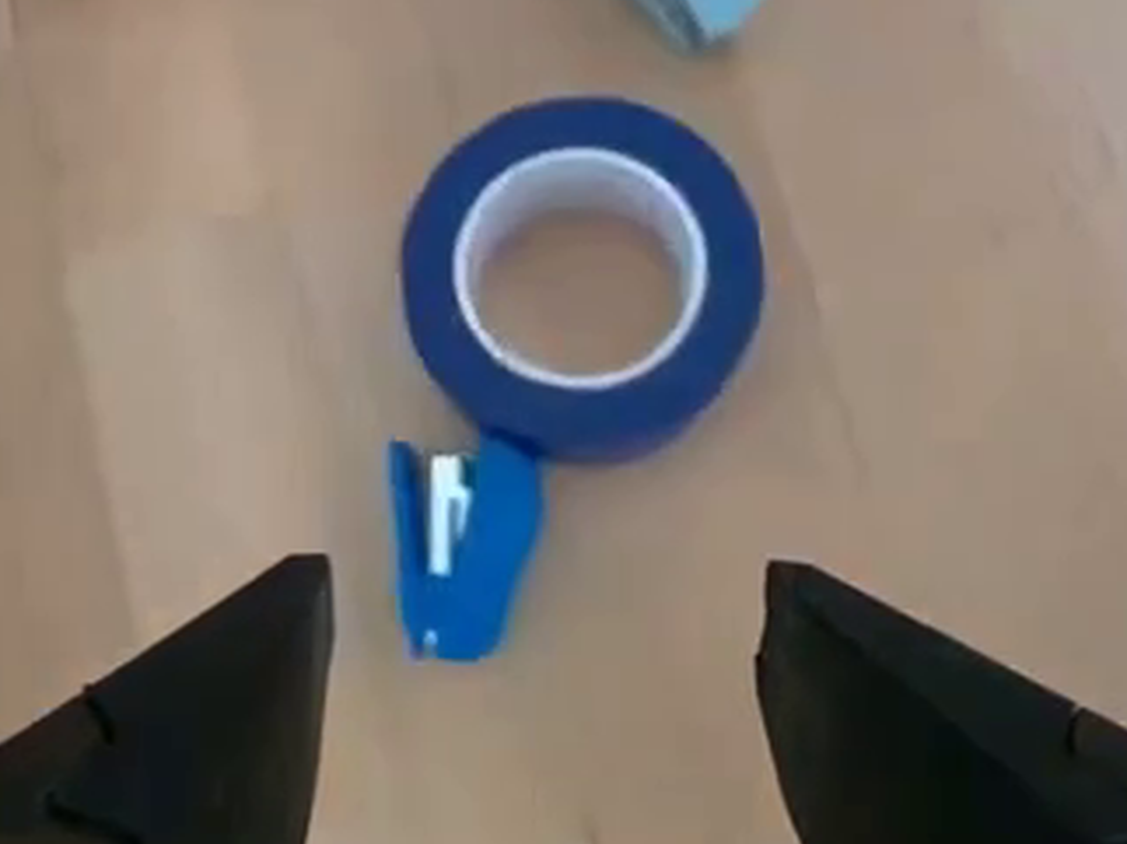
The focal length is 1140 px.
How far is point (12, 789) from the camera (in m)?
0.062
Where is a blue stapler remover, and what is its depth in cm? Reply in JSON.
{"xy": [467, 499], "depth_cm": 20.1}
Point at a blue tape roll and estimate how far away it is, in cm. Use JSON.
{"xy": [568, 148], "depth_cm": 19.6}
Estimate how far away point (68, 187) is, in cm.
23.4
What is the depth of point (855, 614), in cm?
9.2
